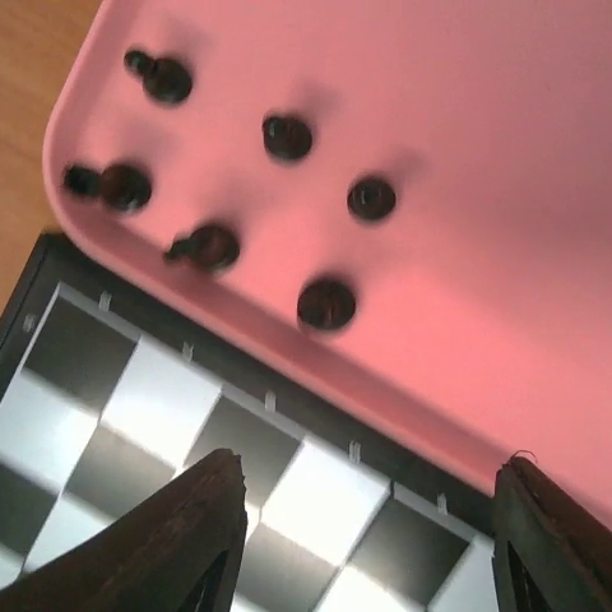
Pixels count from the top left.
<question>Between the pink tray @ (564, 281) and the small black pawn @ (167, 79), what's the distance? A rough figure will do.</question>
<answer>approx 14 centimetres</answer>
<question>From end to end, how long is the small black pawn @ (167, 79)? A rough figure will do.</question>
<answer>Around 2 centimetres long.</answer>
